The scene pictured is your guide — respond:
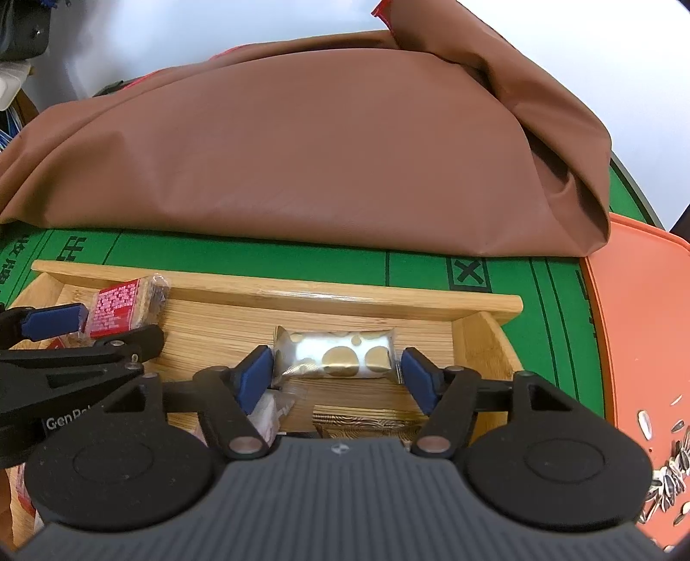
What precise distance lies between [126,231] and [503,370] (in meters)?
0.303

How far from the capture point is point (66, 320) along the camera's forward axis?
0.499 ft

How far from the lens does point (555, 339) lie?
0.186m

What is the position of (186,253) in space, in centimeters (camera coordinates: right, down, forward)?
(-11.7, -1.6, 22.5)

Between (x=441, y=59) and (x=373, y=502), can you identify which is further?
(x=441, y=59)

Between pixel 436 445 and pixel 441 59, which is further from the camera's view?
pixel 441 59

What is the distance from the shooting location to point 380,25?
1.640 ft

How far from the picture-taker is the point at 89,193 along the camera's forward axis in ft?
0.684

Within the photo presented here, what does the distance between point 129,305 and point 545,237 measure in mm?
291

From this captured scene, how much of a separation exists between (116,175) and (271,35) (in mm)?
544

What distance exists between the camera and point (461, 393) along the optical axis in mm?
79

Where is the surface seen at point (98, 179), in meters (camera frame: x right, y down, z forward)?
(-0.203, -0.080, 0.205)

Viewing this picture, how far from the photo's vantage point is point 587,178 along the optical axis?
21.1 cm

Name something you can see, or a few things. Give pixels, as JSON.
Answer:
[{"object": "orange tray", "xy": [638, 323]}]

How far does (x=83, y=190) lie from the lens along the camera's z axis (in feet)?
0.685

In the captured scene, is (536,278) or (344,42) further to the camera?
(344,42)

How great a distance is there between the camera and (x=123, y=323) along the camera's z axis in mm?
159

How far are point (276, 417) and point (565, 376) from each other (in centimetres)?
18.4
